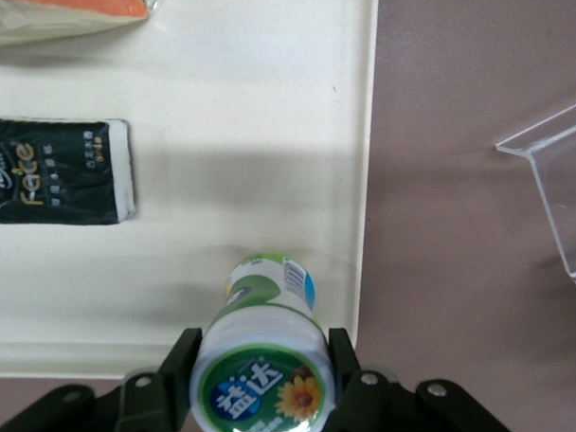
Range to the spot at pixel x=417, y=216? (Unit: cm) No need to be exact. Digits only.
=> 22
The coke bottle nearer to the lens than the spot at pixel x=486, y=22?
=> coke bottle not visible
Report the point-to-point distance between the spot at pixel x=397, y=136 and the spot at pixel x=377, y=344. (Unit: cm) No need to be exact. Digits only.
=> 14
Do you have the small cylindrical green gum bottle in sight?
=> yes
